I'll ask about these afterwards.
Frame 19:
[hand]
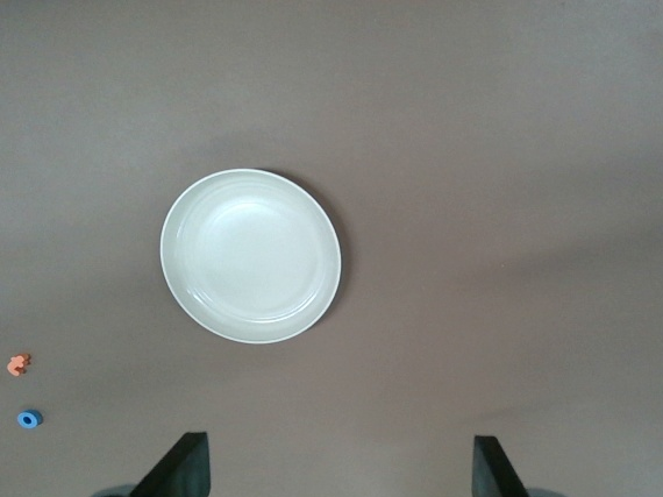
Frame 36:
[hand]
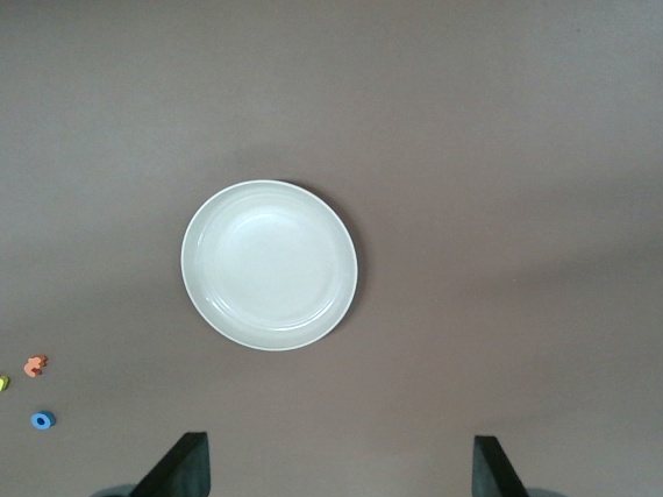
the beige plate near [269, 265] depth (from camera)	20.6 in.
